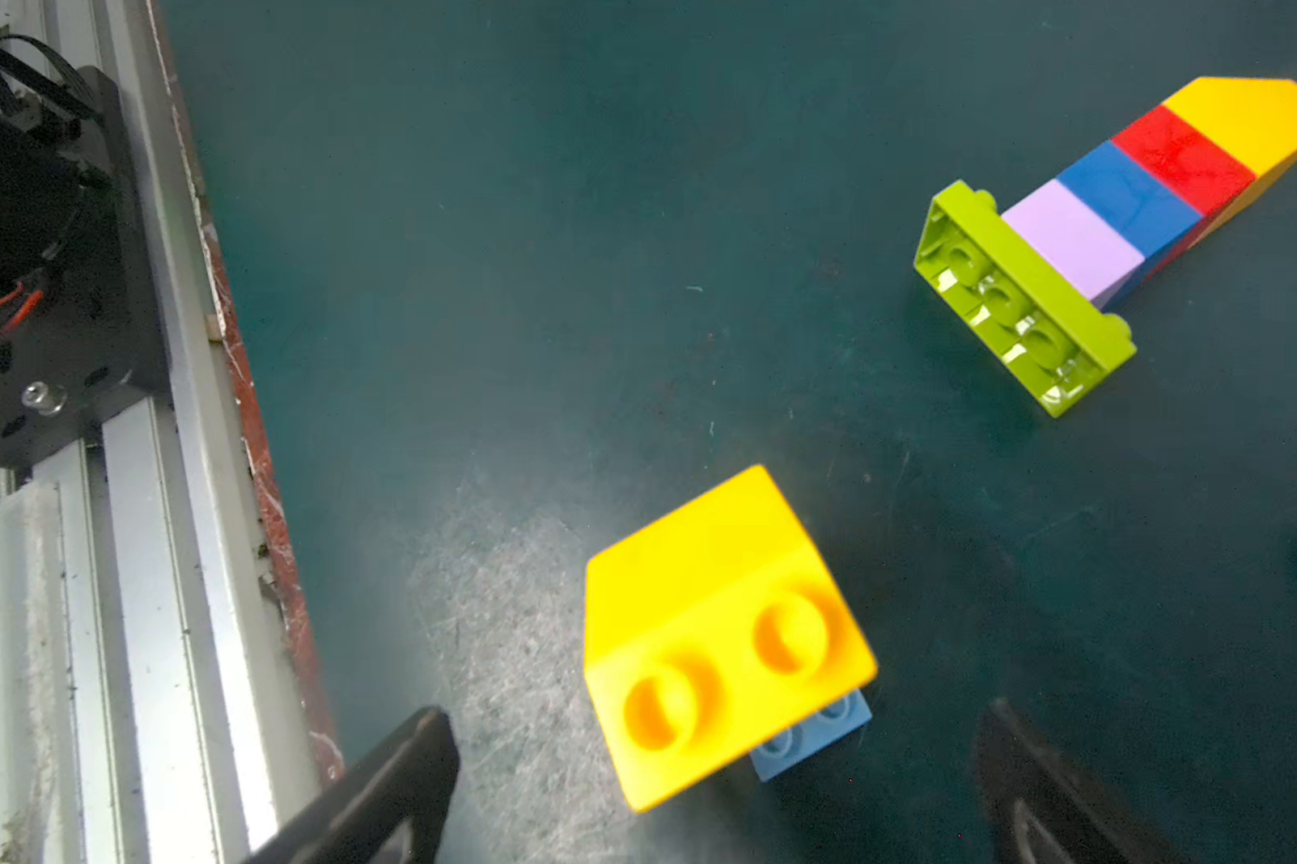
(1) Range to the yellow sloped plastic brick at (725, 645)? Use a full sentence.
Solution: The z-distance from the camera to the yellow sloped plastic brick at (725, 645) is 0.085 meters.
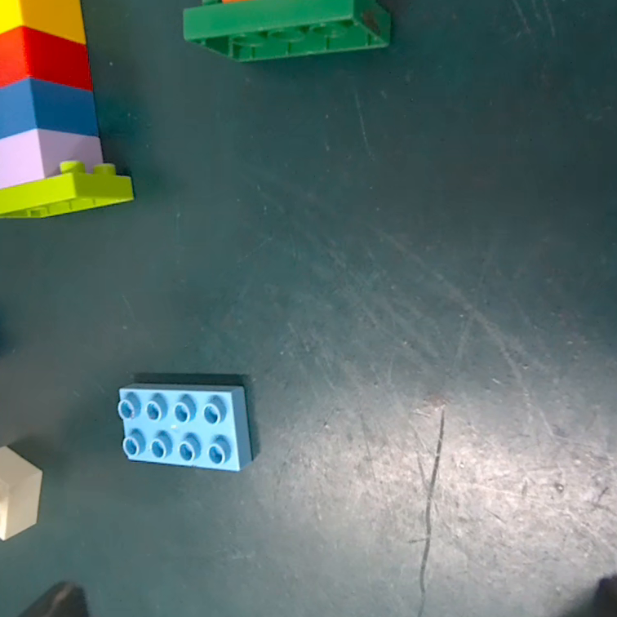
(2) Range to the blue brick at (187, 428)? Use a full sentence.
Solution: The z-distance from the camera to the blue brick at (187, 428) is 0.239 meters.
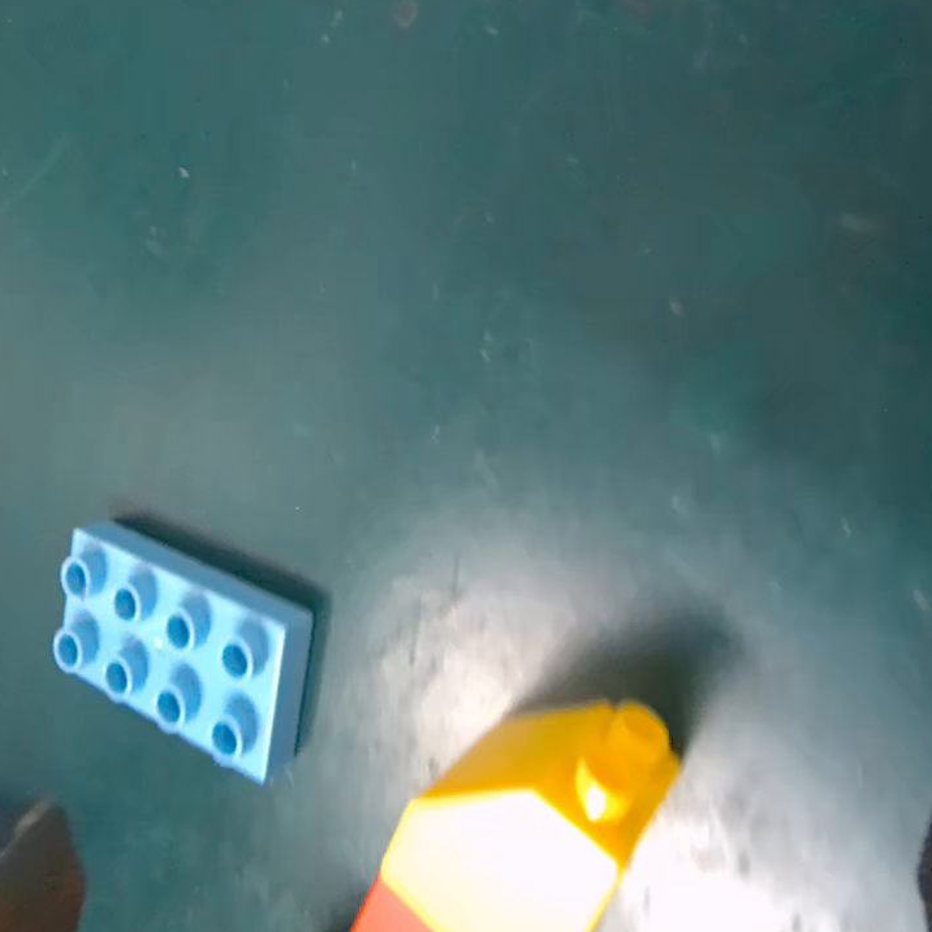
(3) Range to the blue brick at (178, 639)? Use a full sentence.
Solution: The z-distance from the camera to the blue brick at (178, 639) is 0.188 meters.
